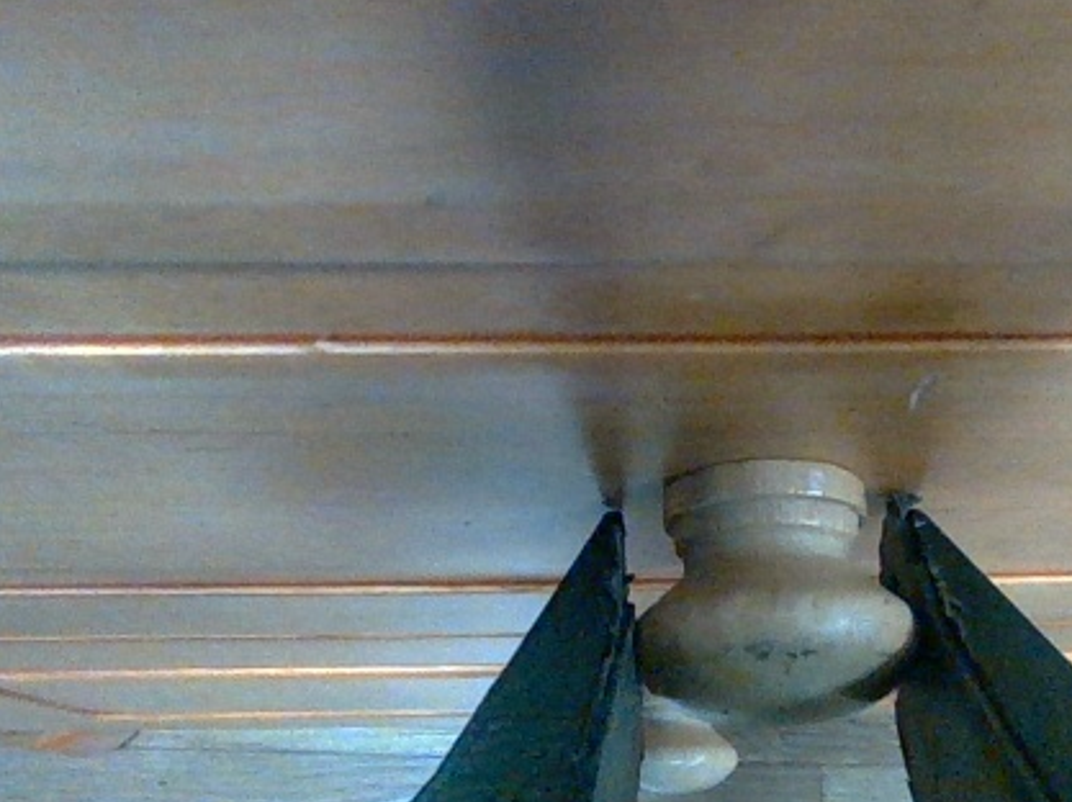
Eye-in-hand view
Width across the knob, please.
Answer:
17 millimetres
What's the z-distance of the knob from the camera?
Answer:
76 millimetres
